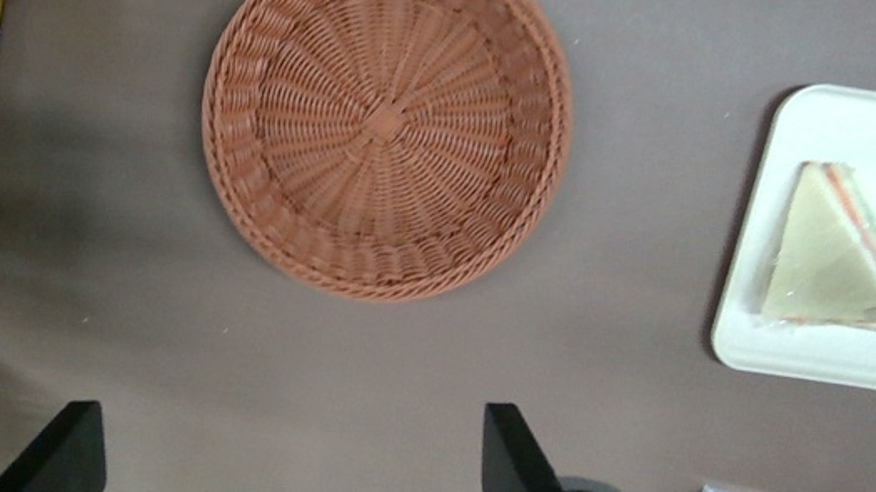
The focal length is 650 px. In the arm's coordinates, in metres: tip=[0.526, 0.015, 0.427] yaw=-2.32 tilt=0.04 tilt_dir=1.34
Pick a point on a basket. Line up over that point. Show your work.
Basket: at (387, 104)
Where the gripper would land: (347, 177)
Gap right in the image ≈ 0.036 m
Gap up in the image ≈ 0.063 m
Image right, in the arm's axes = (cos(yaw), sin(yaw)) = (cos(-2.32), sin(-2.32)) = (-0.681, -0.732)
Image up, in the arm's axes = (-sin(yaw), cos(yaw)) = (0.732, -0.681)
Move = gap right × image right + gap up × image up = 0.036 × (-0.681, -0.732) + 0.063 × (0.732, -0.681) = (0.022, -0.069) m
Target = tip + move = (0.526, 0.015) + (0.022, -0.069) = (0.548, -0.054) m
Distance to move = √(0.022² + (-0.069)²) = 0.072 m
Lined up before the move (within 0.02 m)? 0.072 ≥ 0.02, so no
